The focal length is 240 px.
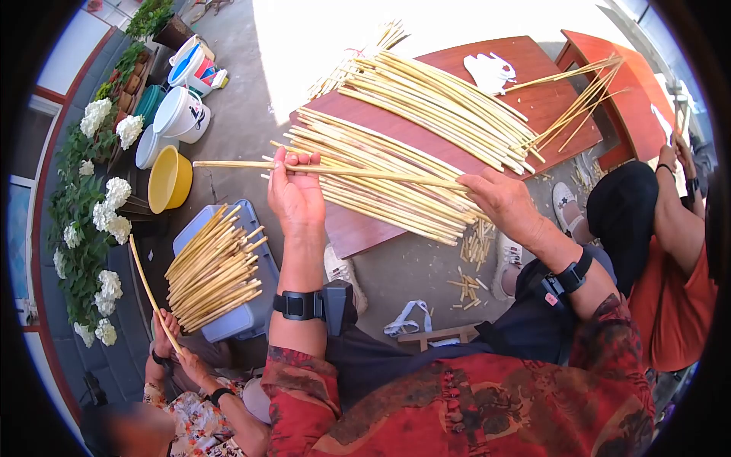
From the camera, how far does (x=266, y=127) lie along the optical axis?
86.5cm

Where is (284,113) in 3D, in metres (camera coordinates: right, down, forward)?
(-0.333, -0.464, 0.839)

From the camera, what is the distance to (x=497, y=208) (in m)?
0.27

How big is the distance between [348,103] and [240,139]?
628mm

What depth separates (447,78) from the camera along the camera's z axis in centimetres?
51.0

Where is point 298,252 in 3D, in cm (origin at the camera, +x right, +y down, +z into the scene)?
(-8.3, 3.2, 28.0)

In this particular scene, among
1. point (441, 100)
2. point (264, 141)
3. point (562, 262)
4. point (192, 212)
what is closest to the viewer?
point (562, 262)

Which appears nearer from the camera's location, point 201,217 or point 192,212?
point 201,217

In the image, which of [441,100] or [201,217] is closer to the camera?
[441,100]

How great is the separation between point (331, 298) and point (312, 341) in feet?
0.21

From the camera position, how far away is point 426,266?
2.295ft

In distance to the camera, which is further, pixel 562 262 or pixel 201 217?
pixel 201 217

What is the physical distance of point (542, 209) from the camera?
63.9 centimetres

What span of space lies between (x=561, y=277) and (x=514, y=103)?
49.0 centimetres

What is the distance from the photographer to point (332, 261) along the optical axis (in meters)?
0.71

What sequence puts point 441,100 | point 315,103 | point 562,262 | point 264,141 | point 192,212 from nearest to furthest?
1. point 562,262
2. point 441,100
3. point 315,103
4. point 264,141
5. point 192,212

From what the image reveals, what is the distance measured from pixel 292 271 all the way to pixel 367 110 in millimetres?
464

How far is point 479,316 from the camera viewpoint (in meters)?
0.64

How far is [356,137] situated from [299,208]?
0.34 meters

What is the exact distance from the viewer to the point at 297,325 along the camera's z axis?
266mm

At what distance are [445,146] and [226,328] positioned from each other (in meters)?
0.85

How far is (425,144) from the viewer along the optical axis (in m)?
0.53

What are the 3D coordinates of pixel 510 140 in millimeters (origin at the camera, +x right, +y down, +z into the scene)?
(350, -208, 462)
